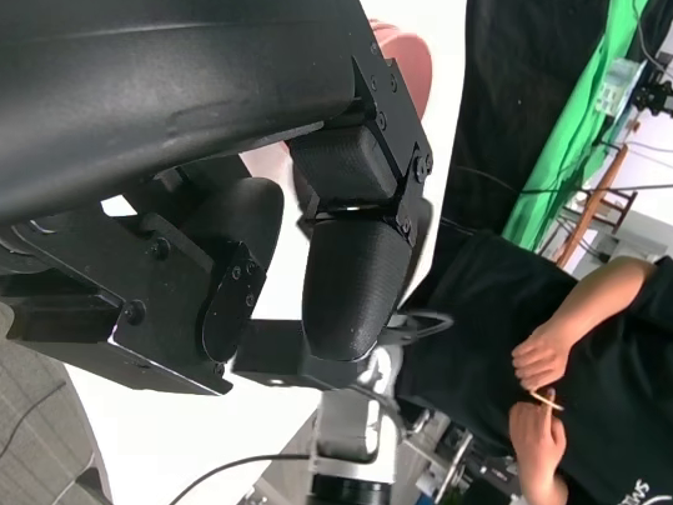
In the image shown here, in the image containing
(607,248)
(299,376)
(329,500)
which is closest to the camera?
(299,376)

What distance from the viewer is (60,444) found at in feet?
3.987

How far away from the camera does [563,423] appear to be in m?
0.819

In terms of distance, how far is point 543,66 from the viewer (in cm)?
84.9

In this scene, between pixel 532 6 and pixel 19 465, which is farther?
pixel 19 465

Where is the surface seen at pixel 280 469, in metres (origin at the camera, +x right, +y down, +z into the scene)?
(-0.237, 0.922, 2.149)

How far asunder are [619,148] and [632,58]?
1.014 feet

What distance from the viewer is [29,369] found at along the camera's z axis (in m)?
1.044

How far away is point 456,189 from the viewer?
1116 mm

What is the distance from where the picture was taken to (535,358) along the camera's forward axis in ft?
2.626

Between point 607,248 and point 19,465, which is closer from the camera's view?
point 19,465

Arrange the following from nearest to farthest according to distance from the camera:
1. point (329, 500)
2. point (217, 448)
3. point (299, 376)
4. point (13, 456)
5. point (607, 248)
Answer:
1. point (299, 376)
2. point (329, 500)
3. point (217, 448)
4. point (13, 456)
5. point (607, 248)

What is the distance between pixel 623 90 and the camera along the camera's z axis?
3.030 feet

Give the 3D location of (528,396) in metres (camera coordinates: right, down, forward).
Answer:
(0.343, 0.257, 0.871)

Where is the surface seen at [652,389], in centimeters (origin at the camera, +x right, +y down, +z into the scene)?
(49.9, 21.7, 75.8)

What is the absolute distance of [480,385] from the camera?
3.047 ft

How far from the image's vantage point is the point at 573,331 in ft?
2.636

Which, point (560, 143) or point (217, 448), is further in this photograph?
point (560, 143)

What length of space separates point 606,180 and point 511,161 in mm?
387

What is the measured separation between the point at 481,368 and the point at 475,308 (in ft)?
0.370

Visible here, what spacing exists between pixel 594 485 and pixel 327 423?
0.662m

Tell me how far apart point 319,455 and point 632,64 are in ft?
3.225

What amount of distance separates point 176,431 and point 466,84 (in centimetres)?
79.4
